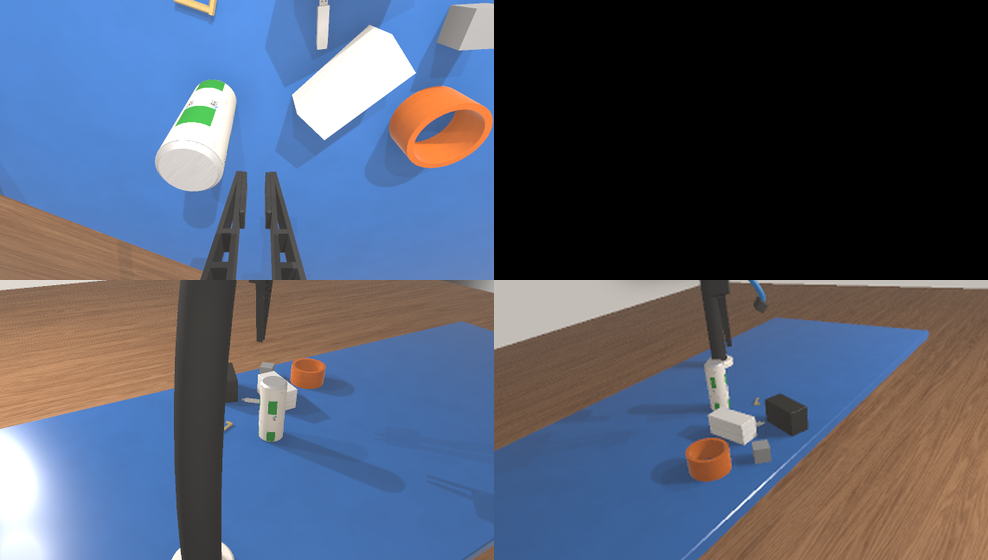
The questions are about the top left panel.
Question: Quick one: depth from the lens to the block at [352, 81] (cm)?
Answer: It's about 21.5 cm away.

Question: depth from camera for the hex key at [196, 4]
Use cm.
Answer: Looks like 23.0 cm.

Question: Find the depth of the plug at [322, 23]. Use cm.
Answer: The camera is 23.0 cm from the plug at [322, 23].

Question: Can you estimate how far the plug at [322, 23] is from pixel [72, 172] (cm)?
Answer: About 41.5 cm apart.

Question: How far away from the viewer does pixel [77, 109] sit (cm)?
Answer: Roughly 31.1 cm from the viewpoint.

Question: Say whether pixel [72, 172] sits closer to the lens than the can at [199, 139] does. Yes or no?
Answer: No

